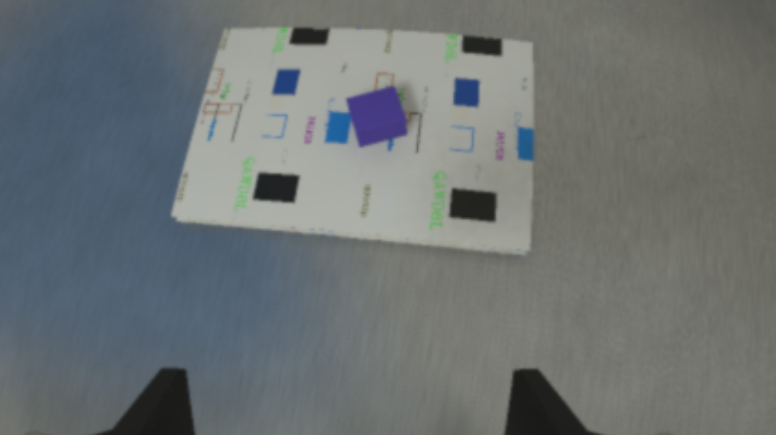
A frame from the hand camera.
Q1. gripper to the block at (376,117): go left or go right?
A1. right

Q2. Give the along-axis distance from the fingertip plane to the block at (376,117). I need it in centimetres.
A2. about 22.4 cm

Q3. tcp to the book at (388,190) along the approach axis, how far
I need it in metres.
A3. about 0.220 m

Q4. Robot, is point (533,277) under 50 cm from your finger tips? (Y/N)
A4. Y

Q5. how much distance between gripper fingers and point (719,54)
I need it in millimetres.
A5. about 415 mm

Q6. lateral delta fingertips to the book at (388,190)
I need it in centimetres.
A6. right: 2.3 cm

